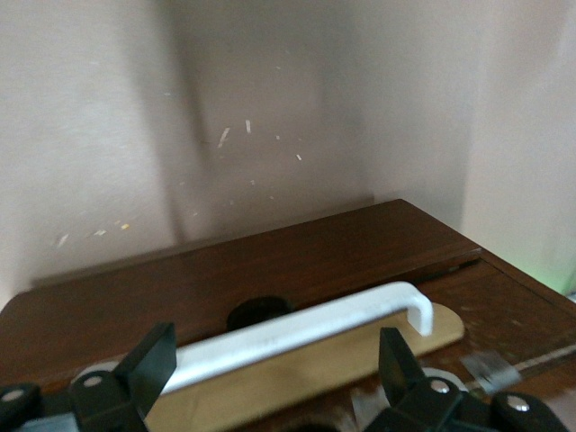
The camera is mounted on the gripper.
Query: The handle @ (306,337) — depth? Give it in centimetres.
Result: About 16.3 cm
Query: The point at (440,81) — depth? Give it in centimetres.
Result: About 30.0 cm
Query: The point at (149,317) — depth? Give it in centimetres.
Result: About 21.3 cm
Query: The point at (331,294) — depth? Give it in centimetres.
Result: About 21.3 cm
